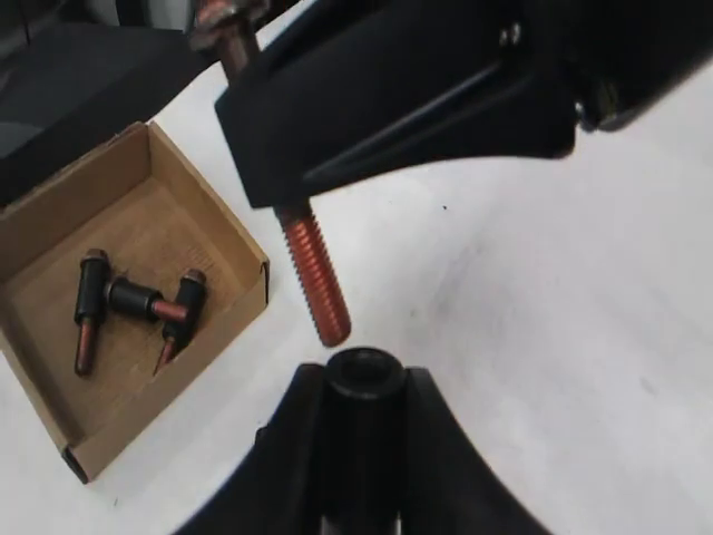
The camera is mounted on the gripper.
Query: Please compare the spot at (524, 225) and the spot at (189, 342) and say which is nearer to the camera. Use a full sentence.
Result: Comparing the spot at (524, 225) and the spot at (189, 342), the smaller distance from the camera belongs to the spot at (189, 342).
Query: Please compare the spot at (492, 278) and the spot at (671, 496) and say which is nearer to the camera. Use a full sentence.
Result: Comparing the spot at (492, 278) and the spot at (671, 496), the smaller distance from the camera belongs to the spot at (671, 496).
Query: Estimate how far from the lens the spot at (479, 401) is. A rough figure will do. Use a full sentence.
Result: The distance from the camera to the spot at (479, 401) is 13 inches.
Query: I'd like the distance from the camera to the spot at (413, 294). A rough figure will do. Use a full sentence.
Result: The camera's distance to the spot at (413, 294) comes out to 15 inches.
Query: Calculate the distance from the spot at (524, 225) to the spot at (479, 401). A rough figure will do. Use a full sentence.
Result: In the real scene, the spot at (524, 225) and the spot at (479, 401) are separated by 6 inches, point to point.
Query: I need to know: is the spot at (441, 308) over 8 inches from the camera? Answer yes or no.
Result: Yes.
